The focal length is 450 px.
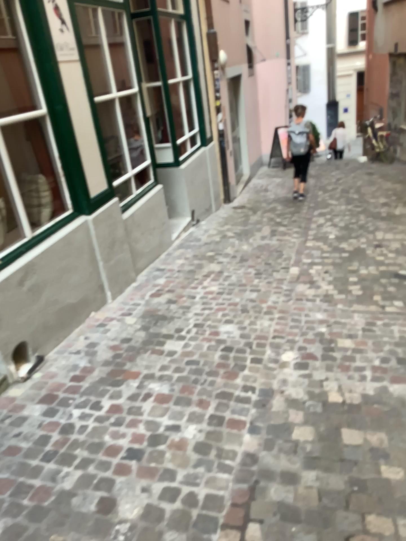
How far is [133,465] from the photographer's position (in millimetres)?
2010

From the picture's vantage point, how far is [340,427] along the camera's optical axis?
214cm

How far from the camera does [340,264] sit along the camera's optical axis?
14.0ft

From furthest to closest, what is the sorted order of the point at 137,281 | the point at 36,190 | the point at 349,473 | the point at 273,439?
the point at 137,281, the point at 36,190, the point at 273,439, the point at 349,473

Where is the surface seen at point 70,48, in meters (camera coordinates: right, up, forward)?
(-0.97, 1.58, 3.26)

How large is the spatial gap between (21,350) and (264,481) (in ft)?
5.42

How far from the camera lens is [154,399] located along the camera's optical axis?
2.46 metres

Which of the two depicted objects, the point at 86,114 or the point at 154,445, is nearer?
the point at 154,445

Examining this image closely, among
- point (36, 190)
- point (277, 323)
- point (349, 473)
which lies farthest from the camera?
point (277, 323)

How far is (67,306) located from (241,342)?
1.25 m

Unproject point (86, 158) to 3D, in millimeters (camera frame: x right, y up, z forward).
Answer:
(-897, 826, 3473)

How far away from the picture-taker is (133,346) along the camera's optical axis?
120 inches

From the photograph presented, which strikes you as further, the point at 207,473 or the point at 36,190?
the point at 36,190

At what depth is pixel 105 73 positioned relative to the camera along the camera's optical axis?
4.07 metres

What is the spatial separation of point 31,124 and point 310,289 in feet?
8.12

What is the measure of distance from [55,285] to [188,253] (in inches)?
82.8

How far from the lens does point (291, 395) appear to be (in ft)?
7.95

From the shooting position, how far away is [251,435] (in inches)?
84.6

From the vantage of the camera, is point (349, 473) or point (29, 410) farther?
point (29, 410)

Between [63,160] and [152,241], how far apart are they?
166 centimetres

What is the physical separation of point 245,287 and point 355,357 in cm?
137

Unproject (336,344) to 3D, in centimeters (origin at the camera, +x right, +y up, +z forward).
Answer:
(87, -52, 289)

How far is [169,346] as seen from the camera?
302cm
